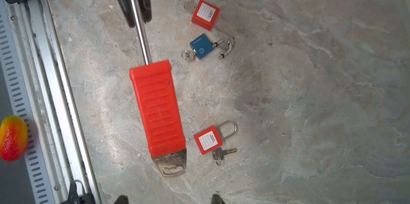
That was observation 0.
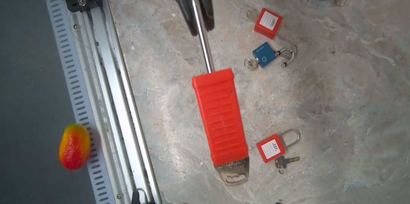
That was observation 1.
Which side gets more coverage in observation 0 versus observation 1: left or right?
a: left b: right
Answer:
b: right
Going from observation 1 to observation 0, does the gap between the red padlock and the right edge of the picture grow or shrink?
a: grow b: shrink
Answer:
a: grow
